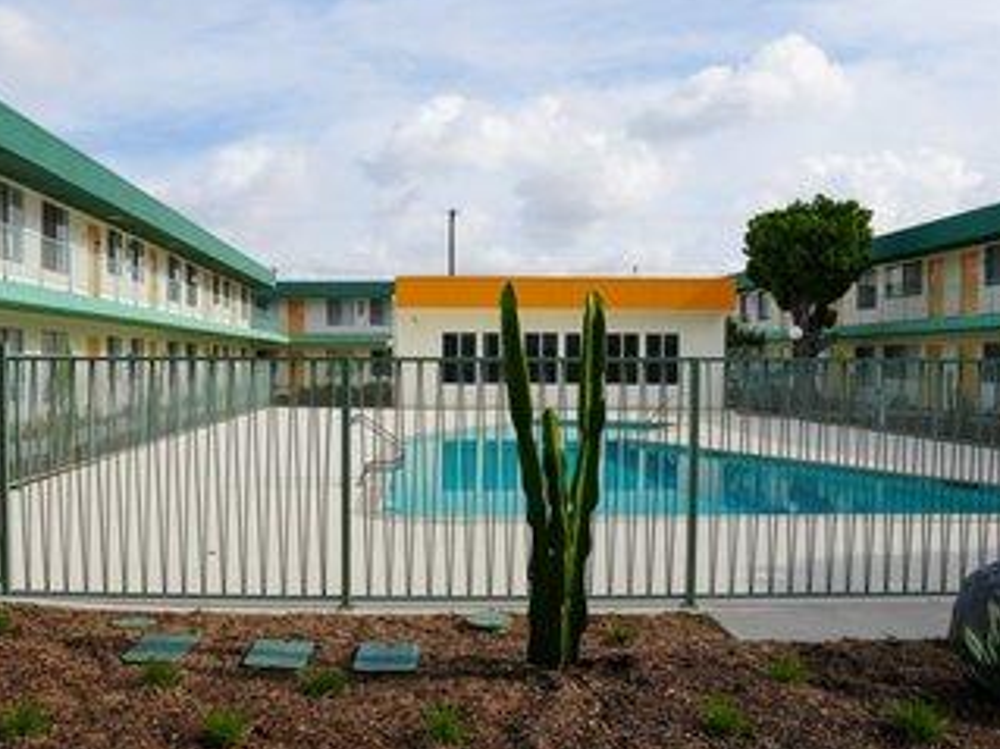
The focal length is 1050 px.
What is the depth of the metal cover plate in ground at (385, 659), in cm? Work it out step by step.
Opposite edges: (352, 657), (420, 657)
Actual size ≈ 41.5 cm
Size in the image = 420 - 352 = 68 px
Depth = focal length · actual size / size in the image = 1050 · 41.5 / 68 = 640.8 cm
